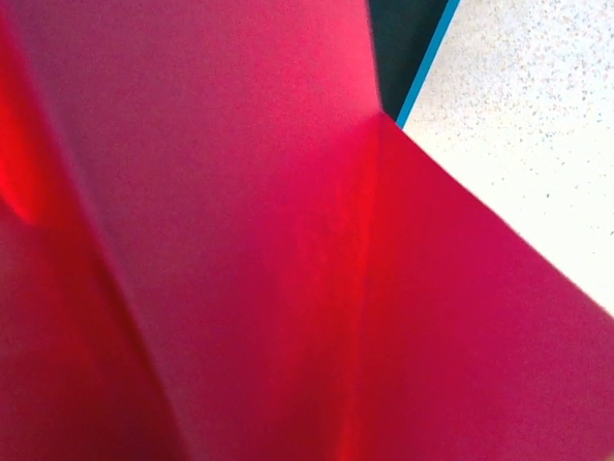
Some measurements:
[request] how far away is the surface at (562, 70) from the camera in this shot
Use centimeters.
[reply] 37.0 cm
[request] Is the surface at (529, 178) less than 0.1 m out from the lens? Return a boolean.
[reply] False
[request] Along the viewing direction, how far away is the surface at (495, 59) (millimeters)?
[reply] 483 mm
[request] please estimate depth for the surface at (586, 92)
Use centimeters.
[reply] 33.6 cm
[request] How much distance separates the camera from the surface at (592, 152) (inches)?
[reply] 12.3 in
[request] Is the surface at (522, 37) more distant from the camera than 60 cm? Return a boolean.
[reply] False
